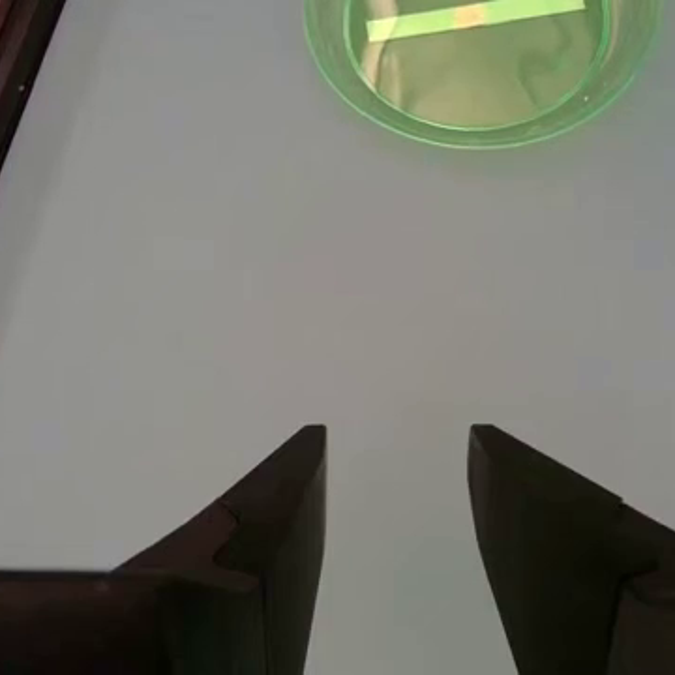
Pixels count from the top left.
If the end effector travels 30 centimetres straight along where it's pointed, does it stop short of the lime-green plate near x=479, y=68? Answer yes or no.
=> No
What lateral offset separates the lime-green plate from the gripper's fingertips in centimeters?
=> Right: 5 centimetres
